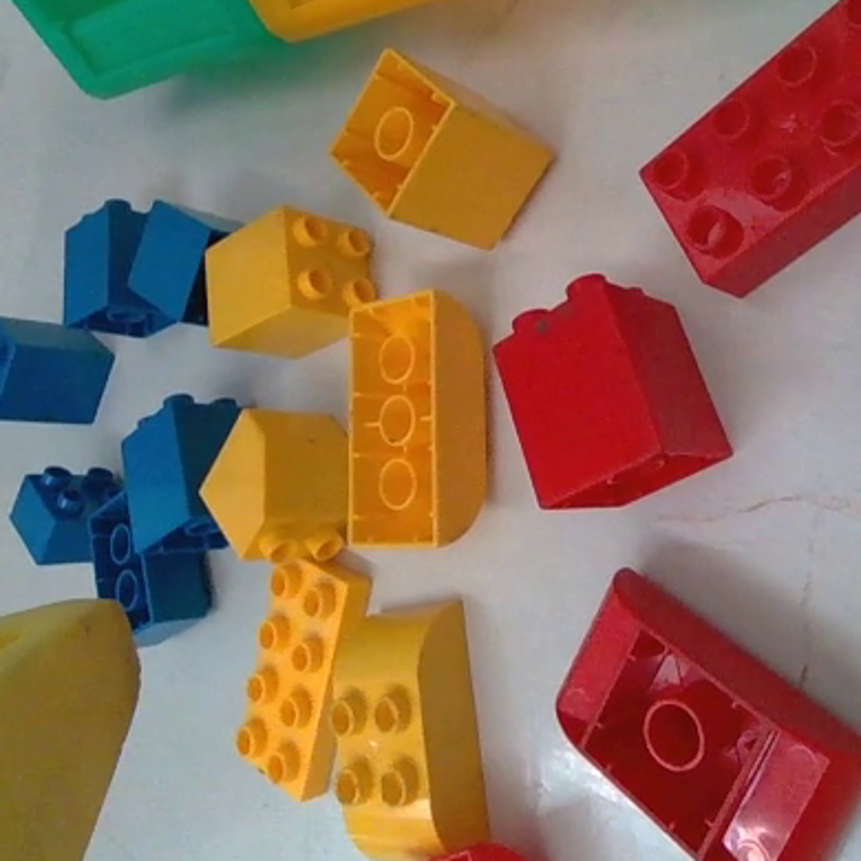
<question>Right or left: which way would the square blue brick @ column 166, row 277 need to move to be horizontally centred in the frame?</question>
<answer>right</answer>
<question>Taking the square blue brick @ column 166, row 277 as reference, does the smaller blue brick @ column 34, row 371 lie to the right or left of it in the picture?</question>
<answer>left</answer>
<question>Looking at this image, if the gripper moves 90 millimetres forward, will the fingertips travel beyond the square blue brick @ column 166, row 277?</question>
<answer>No</answer>
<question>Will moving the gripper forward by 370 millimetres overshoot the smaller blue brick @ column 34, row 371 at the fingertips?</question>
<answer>Yes</answer>
